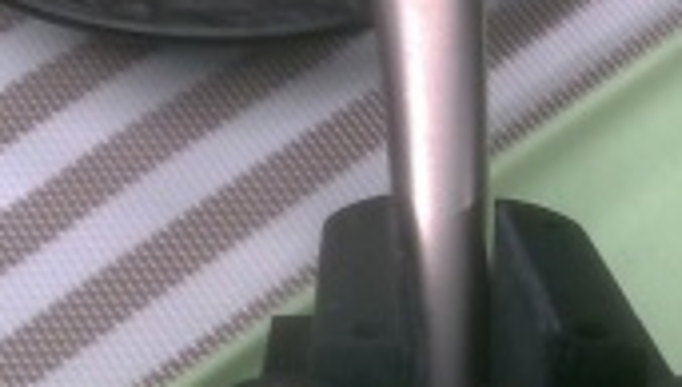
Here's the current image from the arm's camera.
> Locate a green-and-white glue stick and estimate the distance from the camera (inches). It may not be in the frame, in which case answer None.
None
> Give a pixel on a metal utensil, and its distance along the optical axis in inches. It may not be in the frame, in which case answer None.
(x=424, y=41), 3.8 inches
